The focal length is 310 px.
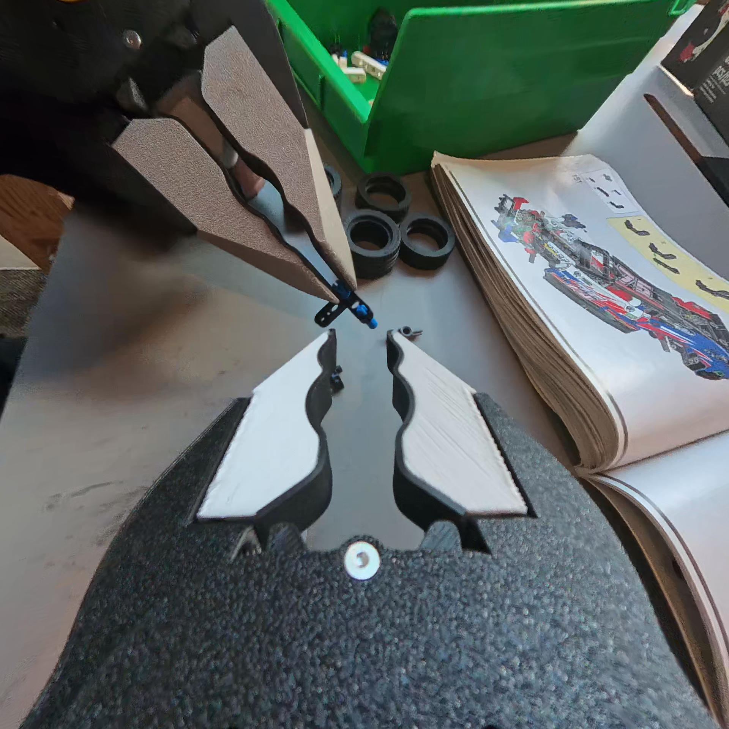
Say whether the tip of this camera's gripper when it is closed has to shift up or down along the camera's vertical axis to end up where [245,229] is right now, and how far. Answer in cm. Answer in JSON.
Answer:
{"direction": "up", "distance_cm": 4.1}

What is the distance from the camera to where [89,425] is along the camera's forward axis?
0.505 feet

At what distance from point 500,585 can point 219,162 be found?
156 millimetres

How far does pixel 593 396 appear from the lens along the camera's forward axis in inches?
6.20

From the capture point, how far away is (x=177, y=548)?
0.057 m

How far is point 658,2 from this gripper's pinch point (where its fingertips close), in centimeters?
33.6

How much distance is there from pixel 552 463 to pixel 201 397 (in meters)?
0.164

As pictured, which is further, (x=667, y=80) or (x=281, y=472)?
(x=667, y=80)

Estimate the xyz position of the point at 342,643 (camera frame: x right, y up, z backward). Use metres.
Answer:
(-0.003, -0.039, -0.043)

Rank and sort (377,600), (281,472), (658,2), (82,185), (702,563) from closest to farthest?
(377,600), (281,472), (702,563), (82,185), (658,2)

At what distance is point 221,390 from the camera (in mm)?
170

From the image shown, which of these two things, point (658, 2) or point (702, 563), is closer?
point (702, 563)

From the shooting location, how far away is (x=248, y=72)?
0.114 meters

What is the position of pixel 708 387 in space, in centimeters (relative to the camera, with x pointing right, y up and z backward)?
(19.0, -1.3, -16.9)

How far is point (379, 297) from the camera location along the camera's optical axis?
0.689 ft

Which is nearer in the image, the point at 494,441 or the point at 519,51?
the point at 494,441

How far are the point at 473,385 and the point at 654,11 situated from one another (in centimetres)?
31.5

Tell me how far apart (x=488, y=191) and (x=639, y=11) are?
0.160 metres

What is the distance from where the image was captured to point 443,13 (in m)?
0.161

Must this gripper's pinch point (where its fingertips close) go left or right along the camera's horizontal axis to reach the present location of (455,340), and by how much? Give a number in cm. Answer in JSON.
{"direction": "right", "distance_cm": 6.2}

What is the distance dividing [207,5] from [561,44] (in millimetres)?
241

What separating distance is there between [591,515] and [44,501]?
0.209 meters

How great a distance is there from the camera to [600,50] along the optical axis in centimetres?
23.8

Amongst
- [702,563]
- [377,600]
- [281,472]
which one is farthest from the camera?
[702,563]

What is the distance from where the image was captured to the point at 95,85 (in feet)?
0.357

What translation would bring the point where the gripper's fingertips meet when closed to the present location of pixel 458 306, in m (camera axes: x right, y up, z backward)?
(0.067, 0.027, -0.063)

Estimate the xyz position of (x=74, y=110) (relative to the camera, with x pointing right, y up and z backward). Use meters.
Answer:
(-0.107, 0.094, -0.113)
